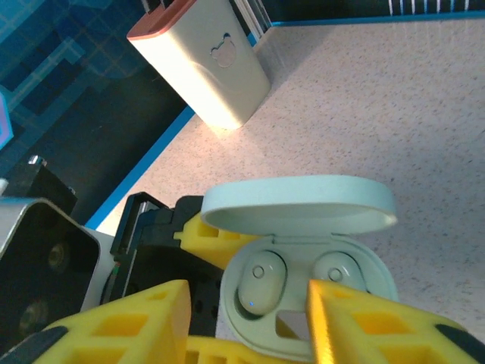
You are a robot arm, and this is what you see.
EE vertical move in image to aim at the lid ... up
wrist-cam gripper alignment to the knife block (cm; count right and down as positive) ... (-6.5, -3.9)
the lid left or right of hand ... right
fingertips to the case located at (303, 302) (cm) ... 1.9
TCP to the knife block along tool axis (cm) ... 39.5
